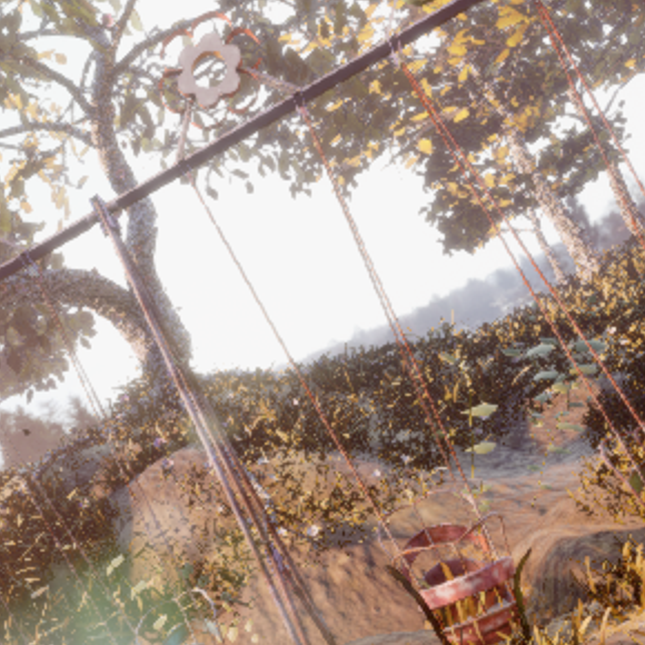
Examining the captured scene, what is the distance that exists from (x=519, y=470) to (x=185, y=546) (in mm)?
7250

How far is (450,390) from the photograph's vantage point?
63.3 feet

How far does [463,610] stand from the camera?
723 centimetres

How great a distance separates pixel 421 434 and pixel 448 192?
31.5 meters

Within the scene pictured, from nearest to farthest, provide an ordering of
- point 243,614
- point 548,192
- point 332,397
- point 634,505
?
point 634,505
point 243,614
point 332,397
point 548,192

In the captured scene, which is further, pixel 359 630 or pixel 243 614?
pixel 243 614

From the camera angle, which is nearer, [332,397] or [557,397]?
[557,397]

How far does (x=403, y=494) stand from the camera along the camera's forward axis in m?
13.4

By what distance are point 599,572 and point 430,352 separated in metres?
12.8

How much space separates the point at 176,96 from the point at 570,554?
87.6 ft

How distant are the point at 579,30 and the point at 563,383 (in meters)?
29.7

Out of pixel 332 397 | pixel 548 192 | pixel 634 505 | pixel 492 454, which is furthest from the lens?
pixel 548 192

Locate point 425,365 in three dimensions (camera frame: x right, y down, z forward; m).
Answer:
(2.65, 1.35, 20.24)

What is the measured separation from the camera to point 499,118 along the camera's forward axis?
4390 centimetres

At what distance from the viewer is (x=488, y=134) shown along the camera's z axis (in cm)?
4962

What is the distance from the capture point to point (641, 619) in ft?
22.0

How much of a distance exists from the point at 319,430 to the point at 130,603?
5857mm

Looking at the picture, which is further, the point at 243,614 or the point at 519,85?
the point at 519,85

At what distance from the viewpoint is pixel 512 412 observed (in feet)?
61.3

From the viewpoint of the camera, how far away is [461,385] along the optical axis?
19.1m

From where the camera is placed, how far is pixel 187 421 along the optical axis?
18.4 metres

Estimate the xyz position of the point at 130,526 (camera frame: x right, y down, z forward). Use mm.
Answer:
(-4254, 4512, 14872)

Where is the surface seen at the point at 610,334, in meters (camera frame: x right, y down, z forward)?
(7.71, 0.64, 21.90)
